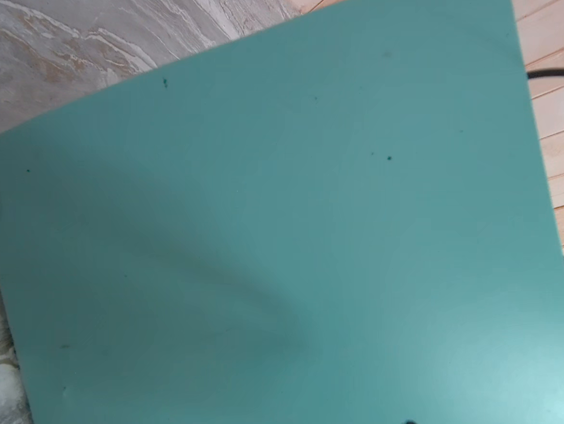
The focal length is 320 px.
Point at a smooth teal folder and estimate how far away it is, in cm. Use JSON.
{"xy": [271, 227], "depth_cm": 12.4}
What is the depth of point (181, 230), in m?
0.129
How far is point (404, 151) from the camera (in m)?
0.116
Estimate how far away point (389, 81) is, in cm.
11.5
